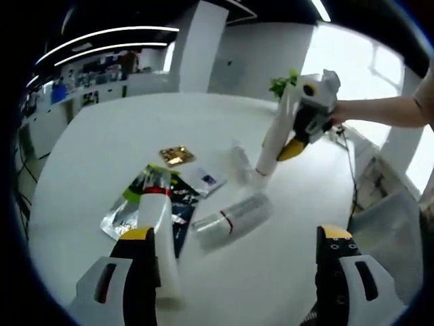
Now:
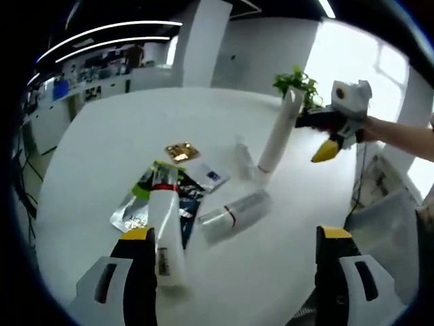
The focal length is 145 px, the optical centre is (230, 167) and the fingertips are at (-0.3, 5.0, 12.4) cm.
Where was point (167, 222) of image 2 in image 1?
[159, 229]
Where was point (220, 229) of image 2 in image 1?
[216, 236]
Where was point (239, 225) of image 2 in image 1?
[236, 232]
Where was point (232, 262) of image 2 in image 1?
[229, 271]
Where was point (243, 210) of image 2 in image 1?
[241, 216]
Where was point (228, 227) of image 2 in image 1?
[225, 234]
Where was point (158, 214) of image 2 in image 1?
[149, 220]
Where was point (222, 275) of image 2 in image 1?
[219, 285]
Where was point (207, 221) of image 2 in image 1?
[202, 227]
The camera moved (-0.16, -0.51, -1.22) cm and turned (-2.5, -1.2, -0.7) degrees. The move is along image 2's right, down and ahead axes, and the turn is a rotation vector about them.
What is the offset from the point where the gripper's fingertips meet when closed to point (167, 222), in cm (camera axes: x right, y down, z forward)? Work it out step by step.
In image 1: (159, 229)
Lens distortion: too large to triangulate
Depth by eye ≈ 13.8 cm
Right of the camera ≈ -6.8 cm
Down from the camera ≈ 6.0 cm
From the fingertips = (right, down, depth) - fingertips = (-6.8, 6.0, 13.8) - (-0.3, 5.0, 12.4) = (-6.5, 1.0, 1.4) cm
Would the fingertips close on that exact spot? no
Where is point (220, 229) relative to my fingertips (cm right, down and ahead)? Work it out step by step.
In image 1: (216, 236)
Lens distortion: small
Without the rotation = (216, 236) rotated by (2.5, 1.2, 0.7) degrees = (219, 228)
Shift in x = 219 - 220 = -1 px, too small to triangulate
Depth by eye ≈ 17.3 cm
Right of the camera ≈ -1.4 cm
Down from the camera ≈ 8.0 cm
From the fingertips = (right, down, depth) - fingertips = (-1.4, 8.0, 17.3) - (-0.3, 5.0, 12.4) = (-1.1, 3.0, 4.9) cm
Would the fingertips close on that exact spot? no
